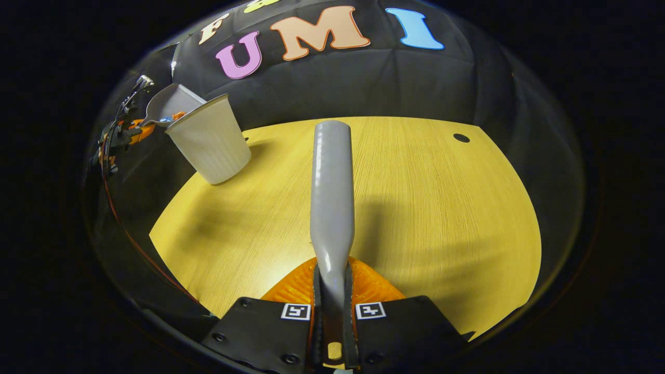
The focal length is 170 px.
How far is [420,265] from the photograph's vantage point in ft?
0.491

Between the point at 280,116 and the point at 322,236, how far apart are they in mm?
488

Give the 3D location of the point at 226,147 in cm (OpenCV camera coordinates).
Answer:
(-21.8, -10.3, 28.0)

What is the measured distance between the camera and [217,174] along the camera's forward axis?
30.2 centimetres

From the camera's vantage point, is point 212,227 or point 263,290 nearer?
point 263,290

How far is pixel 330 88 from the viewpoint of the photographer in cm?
36.8

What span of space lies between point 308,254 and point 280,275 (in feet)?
0.156

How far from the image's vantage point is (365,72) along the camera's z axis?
0.317m

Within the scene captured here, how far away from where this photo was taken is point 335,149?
125 millimetres

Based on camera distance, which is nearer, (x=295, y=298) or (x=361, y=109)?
(x=295, y=298)

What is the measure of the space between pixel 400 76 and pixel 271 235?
0.489m

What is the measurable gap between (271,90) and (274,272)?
20.35 inches

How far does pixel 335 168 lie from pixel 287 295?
0.339 feet

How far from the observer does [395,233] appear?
0.600 feet

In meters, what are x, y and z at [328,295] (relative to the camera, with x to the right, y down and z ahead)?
(-0.003, 0.081, 0.093)

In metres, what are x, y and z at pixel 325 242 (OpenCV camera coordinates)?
(-0.005, 0.039, 0.107)

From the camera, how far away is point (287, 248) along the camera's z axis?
19.3 cm

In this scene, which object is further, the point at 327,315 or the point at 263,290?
the point at 263,290

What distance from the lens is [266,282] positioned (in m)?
0.164

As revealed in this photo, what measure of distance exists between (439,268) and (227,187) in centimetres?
40.1

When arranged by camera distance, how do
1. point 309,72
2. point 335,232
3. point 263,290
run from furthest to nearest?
point 309,72 > point 263,290 > point 335,232

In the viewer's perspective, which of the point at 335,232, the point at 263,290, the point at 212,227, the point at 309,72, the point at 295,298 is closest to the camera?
the point at 295,298

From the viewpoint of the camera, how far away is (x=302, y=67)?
32.1 cm
